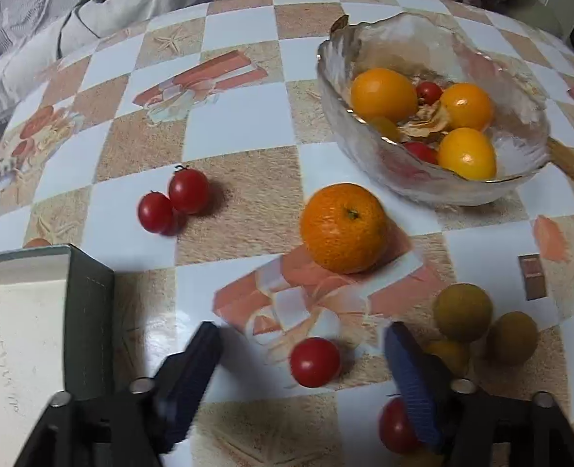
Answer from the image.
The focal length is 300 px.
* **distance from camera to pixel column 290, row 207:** 0.147 m
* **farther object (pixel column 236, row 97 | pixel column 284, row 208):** Pixel column 236, row 97
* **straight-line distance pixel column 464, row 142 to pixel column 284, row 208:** 0.094 m
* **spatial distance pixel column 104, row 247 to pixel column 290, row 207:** 0.106 m
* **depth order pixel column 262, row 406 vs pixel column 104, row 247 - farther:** Pixel column 104, row 247
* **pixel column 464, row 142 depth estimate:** 0.118 m
